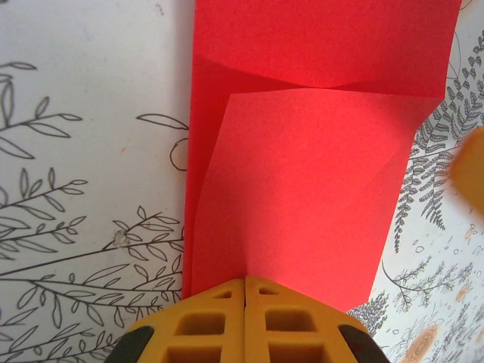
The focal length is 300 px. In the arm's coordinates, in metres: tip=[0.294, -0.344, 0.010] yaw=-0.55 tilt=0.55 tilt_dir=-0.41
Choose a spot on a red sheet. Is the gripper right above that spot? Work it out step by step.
Red sheet: pixel (296, 169)
Spot straight below the gripper: (242, 289)
Gap right in the picture ≈ 0.018 m
Gap up in the picture ≈ 0.038 m
Picture right, in the arm's axes = (cos(yaw), sin(yaw)) = (cos(-0.55), sin(-0.55)) = (0.853, -0.523)
Picture up, in the arm's axes = (-sin(yaw), cos(yaw)) = (0.523, 0.853)
Move = gap right × picture right + gap up × picture up = 0.018 × (0.853, -0.523) + 0.038 × (0.523, 0.853) = (0.035, 0.023) m
Target = tip + move = (0.294, -0.344) + (0.035, 0.023) = (0.329, -0.321) m
Length of the move = √(0.035² + 0.023²) = 0.042 m
Lined up (within 0.02 m)? 0.042 ≥ 0.02, so no
